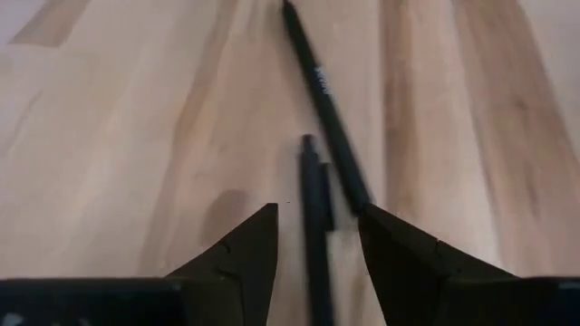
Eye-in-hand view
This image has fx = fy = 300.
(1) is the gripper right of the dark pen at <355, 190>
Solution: no
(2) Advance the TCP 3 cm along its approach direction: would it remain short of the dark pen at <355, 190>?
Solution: no
